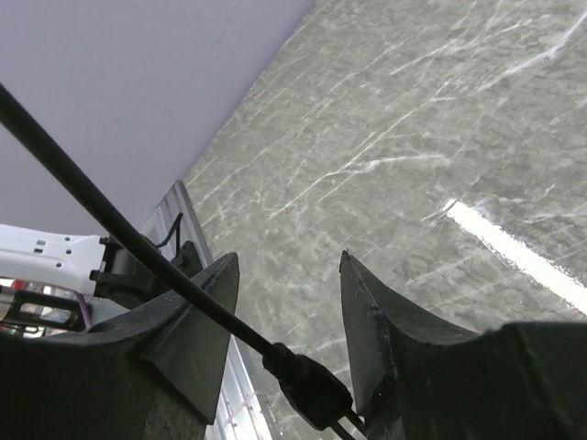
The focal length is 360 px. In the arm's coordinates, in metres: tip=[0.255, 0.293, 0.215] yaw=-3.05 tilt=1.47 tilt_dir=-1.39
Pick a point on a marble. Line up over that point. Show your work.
Marble: at (396, 109)
Spot straight below the gripper: (467, 347)
Offset right in the picture ≈ -0.014 m
Offset up in the picture ≈ 0.272 m
Picture right, in the arm's axes = (cos(yaw), sin(yaw)) = (cos(-3.05), sin(-3.05)) = (-0.996, -0.091)
Picture up, in the arm's axes = (-sin(yaw), cos(yaw)) = (0.091, -0.996)
Move = offset right · picture right + offset up · picture up = -0.014 · (-0.996, -0.091) + 0.272 · (0.091, -0.996) = (0.039, -0.270) m
New position = tip + move = (0.255, 0.293) + (0.039, -0.270) = (0.294, 0.023) m
Length of the move = √(0.039² + (-0.270)²) = 0.273 m
Lined up before moving (within 0.02 m)? 0.273 ≥ 0.02, so no
